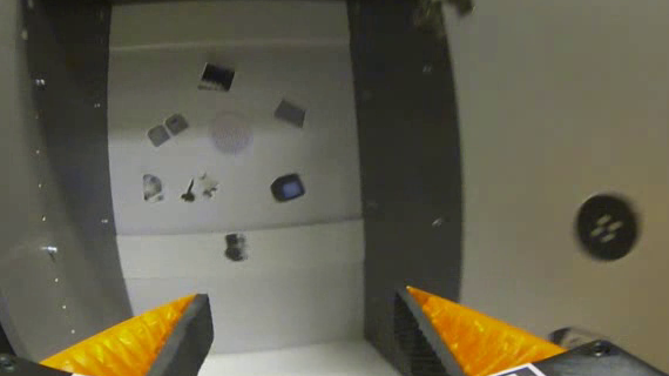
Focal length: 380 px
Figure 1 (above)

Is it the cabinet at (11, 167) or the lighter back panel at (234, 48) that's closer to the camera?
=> The cabinet.
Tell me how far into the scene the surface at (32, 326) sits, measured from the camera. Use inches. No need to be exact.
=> 8in.
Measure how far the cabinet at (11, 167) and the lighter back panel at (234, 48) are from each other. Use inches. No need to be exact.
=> 15in.
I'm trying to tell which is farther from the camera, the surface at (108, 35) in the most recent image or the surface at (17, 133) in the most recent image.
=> The surface at (108, 35) in the most recent image.
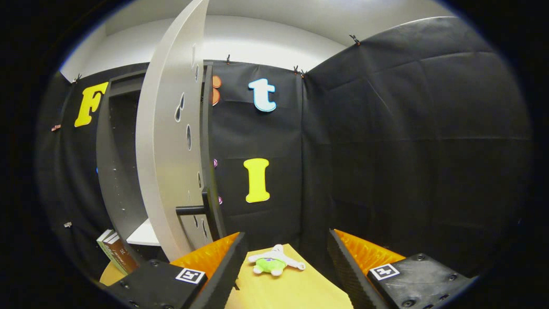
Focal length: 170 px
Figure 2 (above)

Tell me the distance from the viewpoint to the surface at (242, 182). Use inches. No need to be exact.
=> 44in.
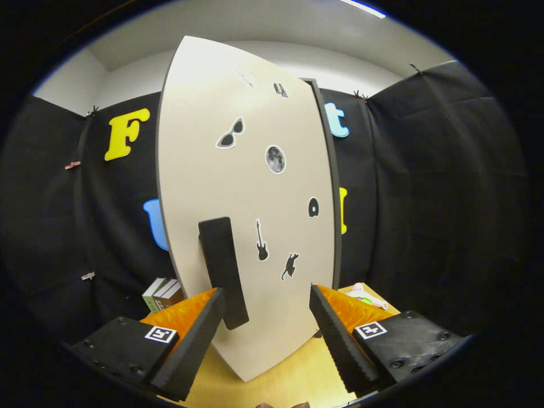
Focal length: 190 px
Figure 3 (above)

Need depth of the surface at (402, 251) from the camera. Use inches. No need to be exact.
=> 38in.
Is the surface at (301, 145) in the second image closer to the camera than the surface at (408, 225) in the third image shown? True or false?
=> False.
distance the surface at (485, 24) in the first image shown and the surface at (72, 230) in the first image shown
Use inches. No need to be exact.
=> 17in.
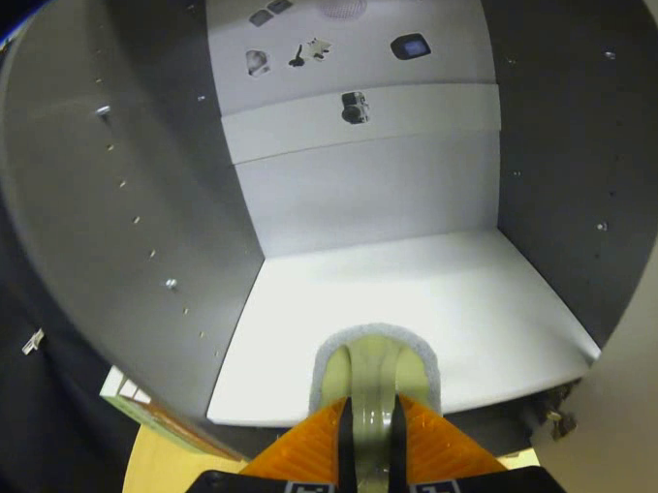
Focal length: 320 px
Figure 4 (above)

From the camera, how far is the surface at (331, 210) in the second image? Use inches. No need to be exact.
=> 43in.
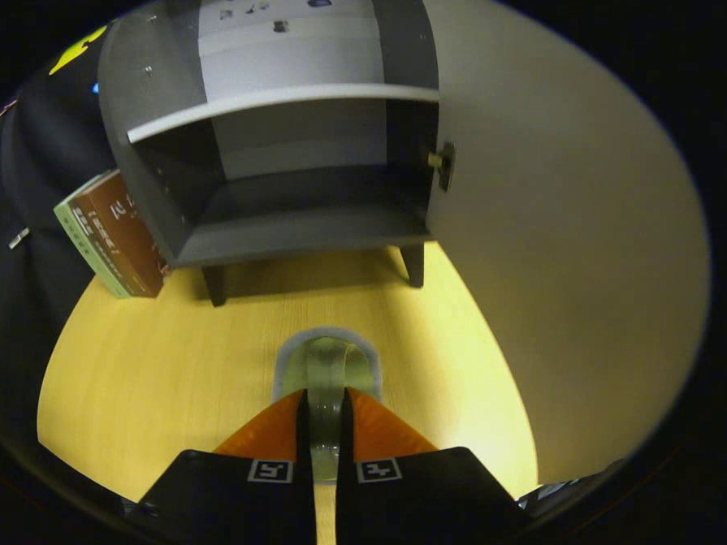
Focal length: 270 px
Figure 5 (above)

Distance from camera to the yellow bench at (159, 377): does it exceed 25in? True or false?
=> False.
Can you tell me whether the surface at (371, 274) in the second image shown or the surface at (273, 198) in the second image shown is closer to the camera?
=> The surface at (371, 274) in the second image shown.
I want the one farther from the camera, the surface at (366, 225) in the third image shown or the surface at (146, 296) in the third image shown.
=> The surface at (366, 225) in the third image shown.
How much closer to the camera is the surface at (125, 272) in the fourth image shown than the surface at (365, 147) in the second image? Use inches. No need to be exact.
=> 22in.
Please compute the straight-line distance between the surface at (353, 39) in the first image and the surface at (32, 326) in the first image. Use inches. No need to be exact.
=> 22in.
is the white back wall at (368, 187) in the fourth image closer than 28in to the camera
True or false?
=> True.
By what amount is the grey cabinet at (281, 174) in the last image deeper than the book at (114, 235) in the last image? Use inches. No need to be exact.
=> 10in.
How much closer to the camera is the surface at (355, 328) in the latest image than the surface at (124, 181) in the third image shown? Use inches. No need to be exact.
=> 14in.
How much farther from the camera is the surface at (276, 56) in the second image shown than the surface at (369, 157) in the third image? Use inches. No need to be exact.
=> 9in.
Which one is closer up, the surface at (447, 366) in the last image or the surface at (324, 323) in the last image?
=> The surface at (447, 366) in the last image.
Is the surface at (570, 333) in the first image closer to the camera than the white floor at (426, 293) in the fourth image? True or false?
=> True.
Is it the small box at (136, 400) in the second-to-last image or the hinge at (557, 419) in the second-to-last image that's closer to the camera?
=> The hinge.
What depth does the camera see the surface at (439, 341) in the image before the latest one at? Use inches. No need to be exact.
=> 10in.
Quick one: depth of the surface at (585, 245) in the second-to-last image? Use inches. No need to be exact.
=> 8in.
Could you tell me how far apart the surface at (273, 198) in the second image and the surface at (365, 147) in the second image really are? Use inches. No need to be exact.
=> 29in.
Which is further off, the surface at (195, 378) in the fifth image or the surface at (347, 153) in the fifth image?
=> The surface at (347, 153) in the fifth image.
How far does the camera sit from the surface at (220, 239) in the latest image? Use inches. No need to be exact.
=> 14in.
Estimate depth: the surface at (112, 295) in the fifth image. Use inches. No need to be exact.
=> 17in.
